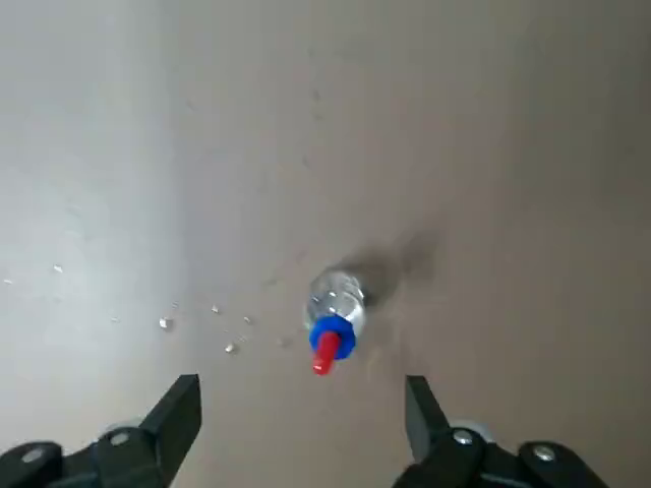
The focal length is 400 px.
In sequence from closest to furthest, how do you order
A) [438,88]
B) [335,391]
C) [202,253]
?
[438,88], [202,253], [335,391]

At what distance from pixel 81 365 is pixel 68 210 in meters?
0.171

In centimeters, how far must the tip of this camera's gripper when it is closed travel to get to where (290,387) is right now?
29.5

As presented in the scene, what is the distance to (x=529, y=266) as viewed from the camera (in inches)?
15.57

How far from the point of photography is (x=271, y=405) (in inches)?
17.17

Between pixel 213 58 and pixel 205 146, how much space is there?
79 mm

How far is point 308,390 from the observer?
431 mm

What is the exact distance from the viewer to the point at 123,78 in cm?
36.1

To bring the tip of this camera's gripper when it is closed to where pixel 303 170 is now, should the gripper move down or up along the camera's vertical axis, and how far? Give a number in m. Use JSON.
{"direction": "up", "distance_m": 0.127}

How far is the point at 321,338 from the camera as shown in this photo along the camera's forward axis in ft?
0.975

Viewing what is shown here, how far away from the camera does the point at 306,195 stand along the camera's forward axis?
1.255 ft

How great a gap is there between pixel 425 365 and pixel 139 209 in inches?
13.23

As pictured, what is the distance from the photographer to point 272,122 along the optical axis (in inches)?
14.47

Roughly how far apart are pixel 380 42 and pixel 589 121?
20.7cm

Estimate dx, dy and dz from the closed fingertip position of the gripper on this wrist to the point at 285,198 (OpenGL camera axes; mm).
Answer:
(-32, 100, -228)

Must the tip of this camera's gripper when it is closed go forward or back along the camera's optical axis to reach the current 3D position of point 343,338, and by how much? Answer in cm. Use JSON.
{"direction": "forward", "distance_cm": 14.5}

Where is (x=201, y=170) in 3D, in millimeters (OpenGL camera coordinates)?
(-120, 73, -379)

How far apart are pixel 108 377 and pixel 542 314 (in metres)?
0.472

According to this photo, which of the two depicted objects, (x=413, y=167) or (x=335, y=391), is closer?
(x=413, y=167)

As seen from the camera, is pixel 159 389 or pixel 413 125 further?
pixel 159 389

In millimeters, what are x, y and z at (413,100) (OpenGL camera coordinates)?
(80, 134, -361)

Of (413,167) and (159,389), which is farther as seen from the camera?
(159,389)

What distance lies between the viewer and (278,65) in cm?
35.6

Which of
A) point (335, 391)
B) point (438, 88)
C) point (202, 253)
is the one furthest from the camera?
point (335, 391)

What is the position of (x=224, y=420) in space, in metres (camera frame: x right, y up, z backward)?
(-0.115, -0.197, -0.441)

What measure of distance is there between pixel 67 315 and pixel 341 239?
11.88 inches

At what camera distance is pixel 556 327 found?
0.410 metres
